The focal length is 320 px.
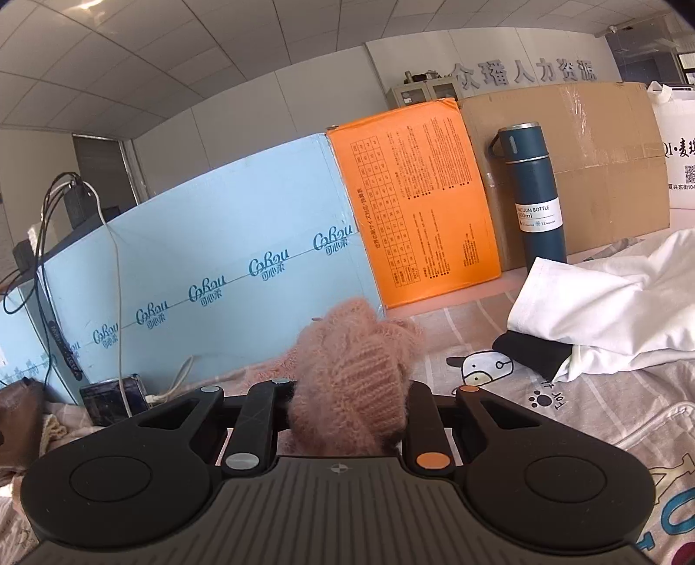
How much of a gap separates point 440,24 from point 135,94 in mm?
3682

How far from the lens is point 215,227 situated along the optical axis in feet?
1.25

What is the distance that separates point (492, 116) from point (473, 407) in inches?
18.50

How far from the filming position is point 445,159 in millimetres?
422

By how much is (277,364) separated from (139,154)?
4.58 m

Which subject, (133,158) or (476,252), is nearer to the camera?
(476,252)

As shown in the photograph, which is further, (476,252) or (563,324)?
(476,252)

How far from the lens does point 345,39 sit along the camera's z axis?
3014 millimetres

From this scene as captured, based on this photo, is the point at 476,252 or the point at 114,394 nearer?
the point at 114,394

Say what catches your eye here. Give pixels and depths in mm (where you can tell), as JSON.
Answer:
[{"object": "orange box", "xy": [417, 200], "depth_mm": 449}, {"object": "fuzzy pink sweater", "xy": [352, 374]}, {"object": "sheet", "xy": [565, 417]}, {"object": "black cloth", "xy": [534, 352], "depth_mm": 247}, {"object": "dark blue bottle", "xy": [532, 191], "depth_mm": 355}, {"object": "light blue boxes", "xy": [209, 261], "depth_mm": 388}]

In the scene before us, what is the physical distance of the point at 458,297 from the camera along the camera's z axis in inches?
18.23

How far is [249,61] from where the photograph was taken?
9.414 feet

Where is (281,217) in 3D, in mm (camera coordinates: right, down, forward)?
(-68, -90, 396)

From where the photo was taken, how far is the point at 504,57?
3178mm

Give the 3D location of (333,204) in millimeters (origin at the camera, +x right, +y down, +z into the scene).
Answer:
(-4, -109, 406)

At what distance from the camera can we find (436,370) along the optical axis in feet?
0.94

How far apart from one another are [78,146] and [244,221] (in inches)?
148.08

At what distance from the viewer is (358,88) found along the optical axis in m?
3.47
